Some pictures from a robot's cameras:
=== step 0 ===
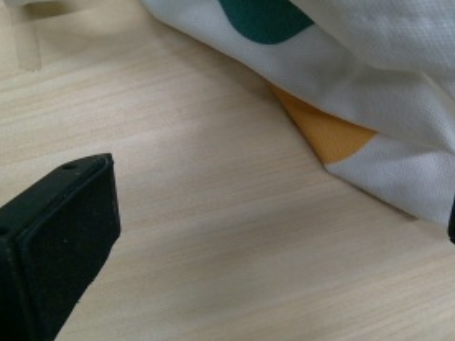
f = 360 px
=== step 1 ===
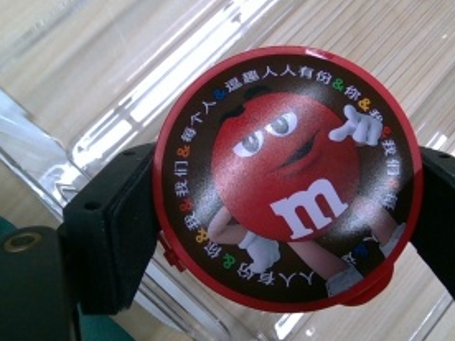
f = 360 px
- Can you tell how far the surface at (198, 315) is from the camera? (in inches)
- Approx. 7.3 inches.
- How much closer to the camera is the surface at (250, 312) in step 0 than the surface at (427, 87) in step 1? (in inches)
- 2.7 inches.
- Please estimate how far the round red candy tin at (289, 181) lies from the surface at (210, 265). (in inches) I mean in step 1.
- Approx. 0.9 inches.
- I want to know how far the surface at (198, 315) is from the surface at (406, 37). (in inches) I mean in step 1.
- Approx. 7.9 inches.
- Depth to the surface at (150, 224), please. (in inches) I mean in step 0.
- Approx. 5.7 inches.
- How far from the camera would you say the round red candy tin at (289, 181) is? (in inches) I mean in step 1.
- Approx. 2.9 inches.
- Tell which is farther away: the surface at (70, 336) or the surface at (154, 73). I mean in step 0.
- The surface at (154, 73).
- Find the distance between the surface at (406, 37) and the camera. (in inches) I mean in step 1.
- Approx. 8.2 inches.
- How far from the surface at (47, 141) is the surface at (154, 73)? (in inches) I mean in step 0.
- Approx. 2.1 inches.
